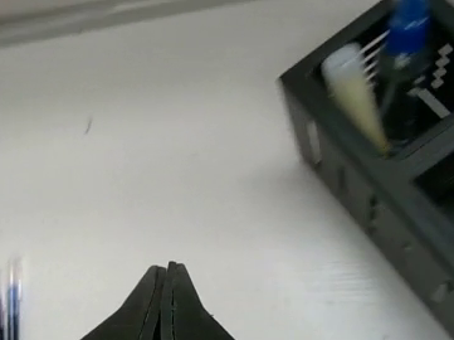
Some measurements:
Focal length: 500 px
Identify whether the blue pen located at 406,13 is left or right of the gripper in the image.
right

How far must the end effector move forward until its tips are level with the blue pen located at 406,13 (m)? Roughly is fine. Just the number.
0.19

